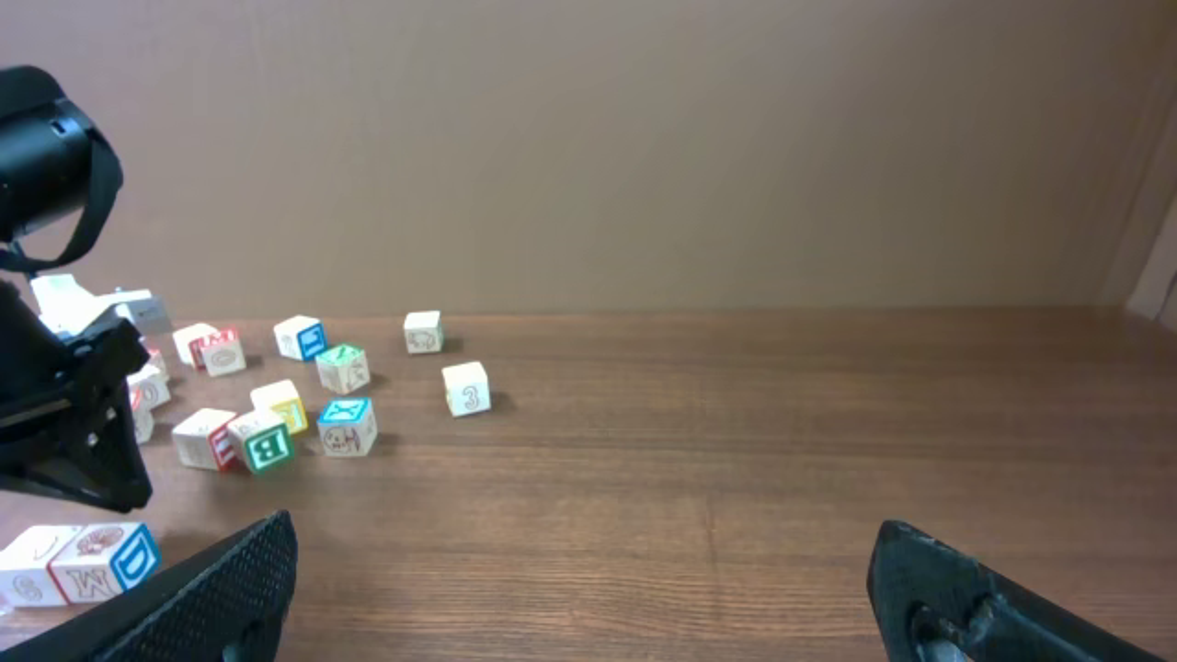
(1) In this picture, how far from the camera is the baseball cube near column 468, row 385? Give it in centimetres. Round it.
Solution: The range from the camera to the baseball cube near column 468, row 385 is 46 centimetres.
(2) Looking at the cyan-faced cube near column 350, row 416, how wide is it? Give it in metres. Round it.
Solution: The real width of the cyan-faced cube near column 350, row 416 is roughly 0.04 metres.
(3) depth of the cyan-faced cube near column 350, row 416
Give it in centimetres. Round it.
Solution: Measured from the camera, the cyan-faced cube near column 350, row 416 is 41 centimetres away.
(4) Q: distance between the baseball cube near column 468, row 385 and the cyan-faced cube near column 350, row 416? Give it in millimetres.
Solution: A straight line from the baseball cube near column 468, row 385 to the cyan-faced cube near column 350, row 416 would be 87 millimetres long.
